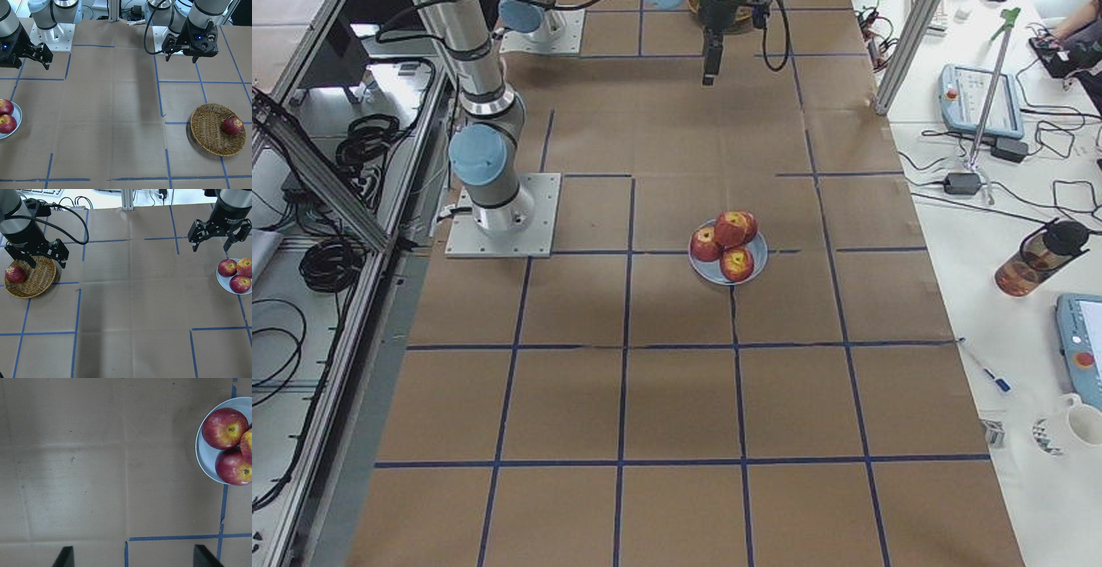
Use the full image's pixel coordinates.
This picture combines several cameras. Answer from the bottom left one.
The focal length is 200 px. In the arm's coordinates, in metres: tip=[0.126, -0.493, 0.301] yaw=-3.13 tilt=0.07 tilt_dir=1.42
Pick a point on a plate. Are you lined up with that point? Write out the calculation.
Plate: at (202, 458)
Spot straight below the gripper: (124, 481)
Error right in the picture ≈ 0.175 m
Error up in the picture ≈ 0.049 m
Picture right, in the arm's axes = (cos(yaw), sin(yaw)) = (cos(-3.13), sin(-3.13)) = (-1.000, -0.012)
Picture up, in the arm's axes = (-sin(yaw), cos(yaw)) = (0.012, -1.000)
Move = error right × picture right + error up × picture up = 0.175 × (-1.000, -0.012) + 0.049 × (0.012, -1.000) = (-0.174, -0.051) m
Target = tip + move = (0.126, -0.493) + (-0.174, -0.051) = (-0.048, -0.544) m
Length of the move = √((-0.174)² + (-0.051)²) = 0.181 m
Lined up (within 0.02 m)? 0.181 ≥ 0.02, so no
